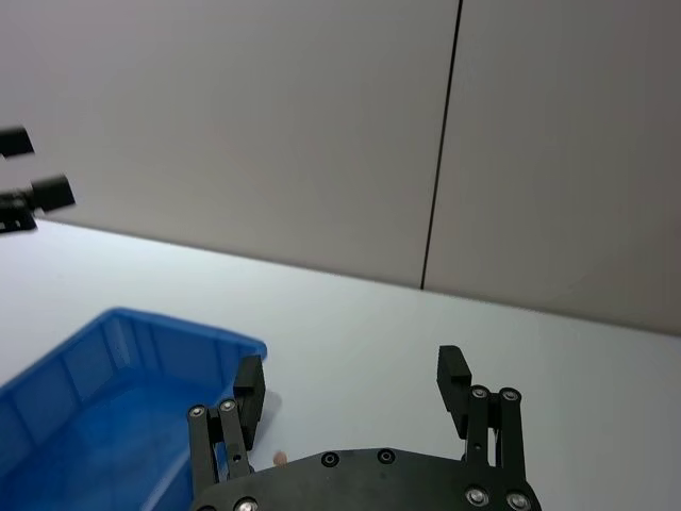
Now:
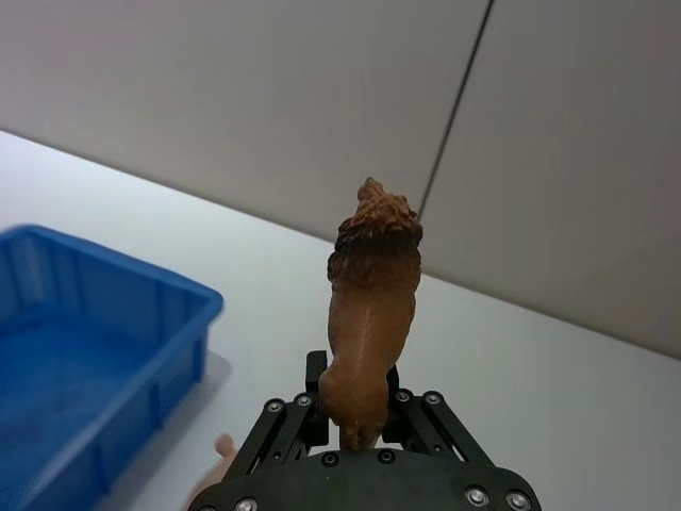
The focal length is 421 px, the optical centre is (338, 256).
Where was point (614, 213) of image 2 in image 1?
[600, 215]
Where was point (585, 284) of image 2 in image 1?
[591, 282]
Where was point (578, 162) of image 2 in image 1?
[557, 177]
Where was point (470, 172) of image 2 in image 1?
[465, 200]
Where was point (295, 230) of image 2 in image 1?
[324, 272]
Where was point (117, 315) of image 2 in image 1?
[187, 370]
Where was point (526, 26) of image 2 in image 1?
[484, 74]
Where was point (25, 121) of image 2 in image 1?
[91, 217]
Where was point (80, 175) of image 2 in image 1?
[140, 254]
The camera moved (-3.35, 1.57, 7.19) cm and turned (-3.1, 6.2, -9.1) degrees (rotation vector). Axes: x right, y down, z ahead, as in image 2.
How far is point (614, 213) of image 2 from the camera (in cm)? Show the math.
Match in image 1: (600, 215)
Lens distortion: small
With the camera's turn undone = (600, 215) rotated by (3.1, -6.2, 9.1) degrees = (546, 231)
Disparity in x = 546 − 614 = -68 px
Pixels from centre = 546 − 338 = 208 px
Depth = (focal length × move right − pixels from centre × move ahead) ÷ disparity = (421 × (-3.35) − 208 × 7.19) ÷ (-68) = (-1410.35 − 1495.52) ÷ (-68) = -2905.87 ÷ (-68) = 42.7 cm
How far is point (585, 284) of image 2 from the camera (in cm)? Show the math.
Match in image 1: (591, 282)
Lens distortion: small
With the camera's turn undone = (591, 282) rotated by (3.1, -6.2, 9.1) degrees = (527, 292)
Disparity in x = 527 − 585 = -58 px
Pixels from centre = 527 − 338 = 189 px
Depth = (focal length × move right − pixels from centre × move ahead) ÷ disparity = (421 × (-3.35) − 189 × 7.19) ÷ (-58) = (-1410.35 − 1358.91) ÷ (-58) = -2769.26 ÷ (-58) = 47.7 cm
